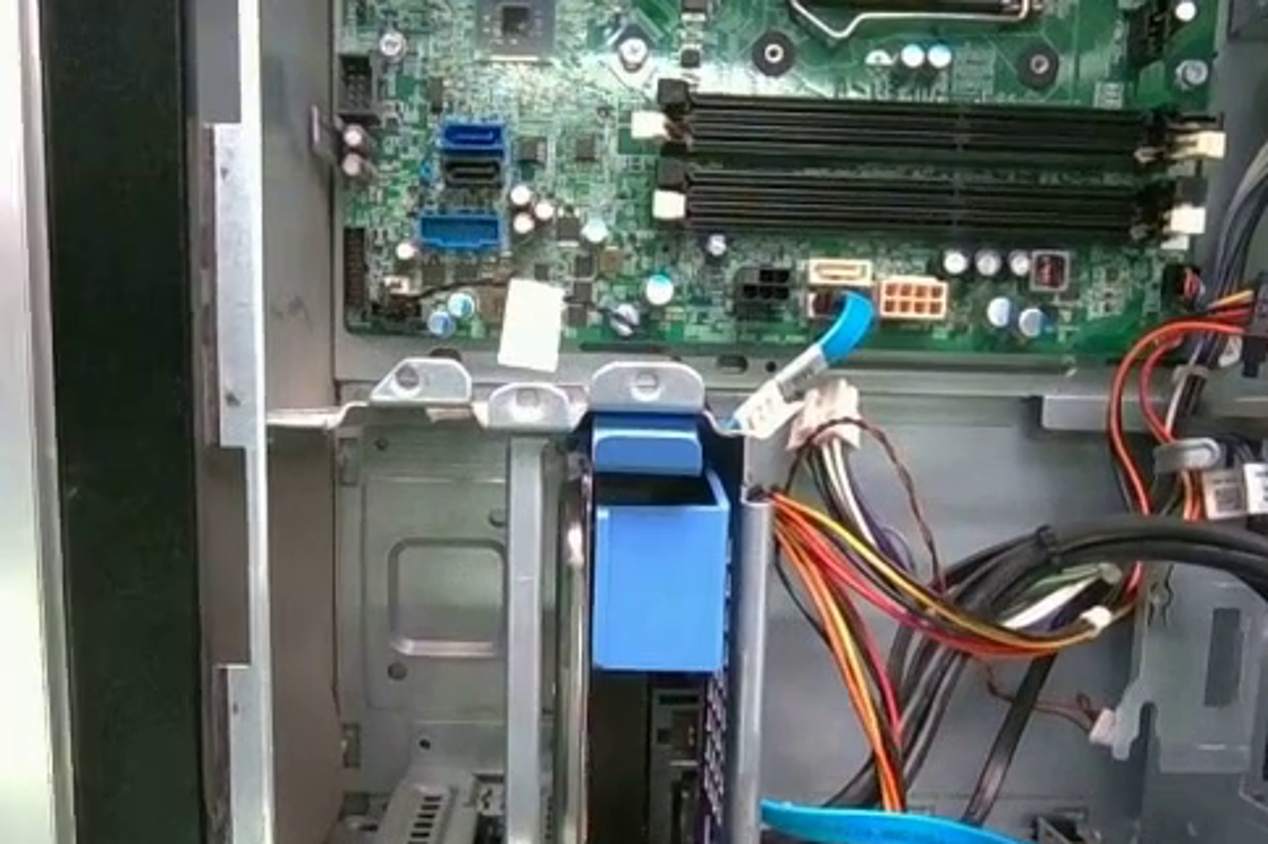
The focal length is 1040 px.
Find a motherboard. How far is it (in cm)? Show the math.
Position in the image: (692, 114)
Edge pixels: (334, 125), (1214, 125)
Apparent span = 1214 - 334 = 880 px
Real span: about 24.6 cm
Depth = focal length * real span / apparent span = 1040 * 24.6 / 880 = 29.1 cm
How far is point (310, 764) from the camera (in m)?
0.279
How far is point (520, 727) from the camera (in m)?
0.173
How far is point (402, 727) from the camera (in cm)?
32.9
